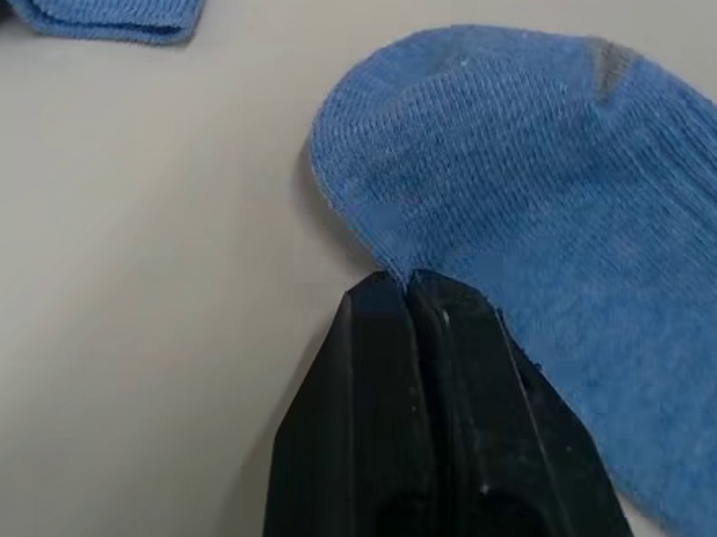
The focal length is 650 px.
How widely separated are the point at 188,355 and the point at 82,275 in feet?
0.07

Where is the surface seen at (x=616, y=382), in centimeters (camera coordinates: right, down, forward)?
(3.7, 1.6, 9.5)

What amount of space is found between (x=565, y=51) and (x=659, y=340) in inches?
1.79

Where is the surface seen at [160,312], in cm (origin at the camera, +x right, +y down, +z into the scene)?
(-3.0, 0.7, 9.9)

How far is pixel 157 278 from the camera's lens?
0.335 feet

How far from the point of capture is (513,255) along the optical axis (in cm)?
10.2

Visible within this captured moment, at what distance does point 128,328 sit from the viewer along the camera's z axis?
98 mm

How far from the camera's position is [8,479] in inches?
3.38

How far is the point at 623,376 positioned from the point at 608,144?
0.04 metres

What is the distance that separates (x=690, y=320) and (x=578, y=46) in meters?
0.04

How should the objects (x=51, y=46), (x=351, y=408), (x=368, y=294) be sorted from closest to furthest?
(x=351, y=408) → (x=368, y=294) → (x=51, y=46)

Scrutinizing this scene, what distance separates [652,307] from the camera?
0.10 metres

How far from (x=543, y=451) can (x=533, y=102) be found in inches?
2.08

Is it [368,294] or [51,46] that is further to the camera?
[51,46]

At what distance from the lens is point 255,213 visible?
109 mm

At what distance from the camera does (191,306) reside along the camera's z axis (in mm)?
100

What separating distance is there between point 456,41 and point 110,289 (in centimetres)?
6.9

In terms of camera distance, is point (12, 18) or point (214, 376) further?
point (12, 18)

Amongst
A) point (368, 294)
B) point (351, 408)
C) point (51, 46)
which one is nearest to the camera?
point (351, 408)

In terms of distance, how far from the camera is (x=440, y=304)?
8.0cm

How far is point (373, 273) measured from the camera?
95mm

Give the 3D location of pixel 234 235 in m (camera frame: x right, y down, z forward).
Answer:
(-0.021, -0.005, 0.107)
